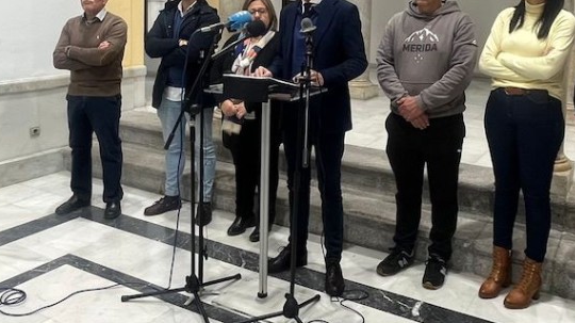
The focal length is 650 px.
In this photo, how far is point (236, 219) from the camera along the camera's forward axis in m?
4.10

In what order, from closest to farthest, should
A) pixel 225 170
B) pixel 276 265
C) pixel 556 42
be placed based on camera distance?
pixel 556 42, pixel 276 265, pixel 225 170

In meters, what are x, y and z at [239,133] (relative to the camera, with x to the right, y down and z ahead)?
(-0.28, -0.17, 3.81)

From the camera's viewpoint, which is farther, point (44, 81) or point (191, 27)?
point (44, 81)

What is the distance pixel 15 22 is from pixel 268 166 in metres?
3.24

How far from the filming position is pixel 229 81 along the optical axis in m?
2.47

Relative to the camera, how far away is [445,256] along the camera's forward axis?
11.4ft

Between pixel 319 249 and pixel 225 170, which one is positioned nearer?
pixel 319 249

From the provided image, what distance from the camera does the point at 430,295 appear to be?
10.8 feet

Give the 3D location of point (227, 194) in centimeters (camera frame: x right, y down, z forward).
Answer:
(-41, 22, 454)

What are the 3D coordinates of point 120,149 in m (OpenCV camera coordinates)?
(-1.11, -0.09, 4.39)

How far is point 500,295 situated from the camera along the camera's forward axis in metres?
3.27

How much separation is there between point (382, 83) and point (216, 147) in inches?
79.8

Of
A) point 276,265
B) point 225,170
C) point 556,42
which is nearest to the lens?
point 556,42

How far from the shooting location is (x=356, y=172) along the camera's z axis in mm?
4331

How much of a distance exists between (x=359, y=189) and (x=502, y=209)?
133 cm

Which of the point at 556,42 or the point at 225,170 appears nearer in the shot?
the point at 556,42

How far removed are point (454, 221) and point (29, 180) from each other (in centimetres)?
348

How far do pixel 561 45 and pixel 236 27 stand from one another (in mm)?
1416

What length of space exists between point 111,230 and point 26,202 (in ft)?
3.17

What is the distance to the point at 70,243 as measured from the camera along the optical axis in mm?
3959

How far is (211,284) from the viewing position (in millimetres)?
3329

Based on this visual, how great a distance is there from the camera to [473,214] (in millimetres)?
3910
